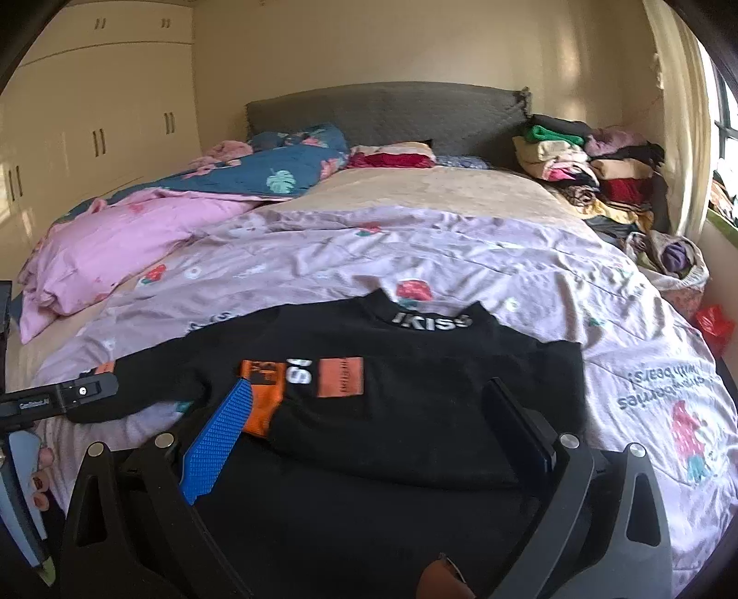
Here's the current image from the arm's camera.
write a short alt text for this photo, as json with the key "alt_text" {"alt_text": "a black long-sleeved top partly folded on a bed, with gripper jaws in front and piles of clothes behind"}
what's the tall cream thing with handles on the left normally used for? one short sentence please it's a cupboard, normally used for storing clothes and other household things.
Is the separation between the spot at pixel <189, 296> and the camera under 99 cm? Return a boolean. True
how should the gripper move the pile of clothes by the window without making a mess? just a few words lift a few pieces at a time from the top
